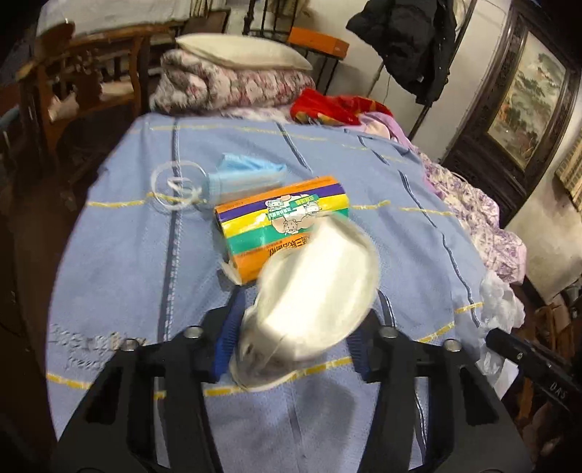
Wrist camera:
nearest pick (pixel (317, 111), pixel (393, 261)) ... Pixel (393, 261).
straight-line distance pixel (254, 416) to pixel (347, 85) ... 172cm.
pixel (242, 336) distance to camera ... 9cm.
Euclidean distance pixel (393, 261) to pixel (319, 332) ... 15cm.
camera-to-pixel (319, 332) distance ... 8cm.
nearest pick (pixel (198, 249), pixel (347, 85)) ... Pixel (198, 249).
straight-line distance pixel (317, 111) to pixel (242, 336) ... 96cm.
